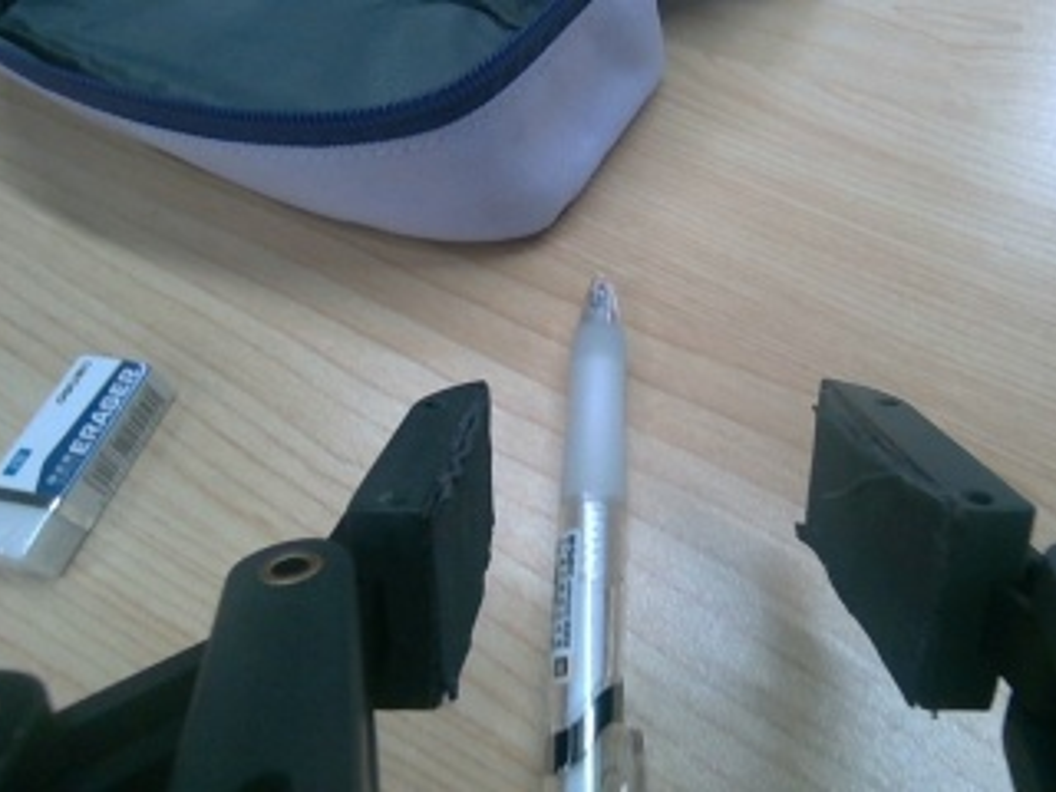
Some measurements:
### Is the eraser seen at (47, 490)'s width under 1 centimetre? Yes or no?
No

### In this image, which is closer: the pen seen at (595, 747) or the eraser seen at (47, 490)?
pen

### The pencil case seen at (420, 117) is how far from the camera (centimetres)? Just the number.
13.7

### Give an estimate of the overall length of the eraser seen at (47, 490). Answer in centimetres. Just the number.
4.3

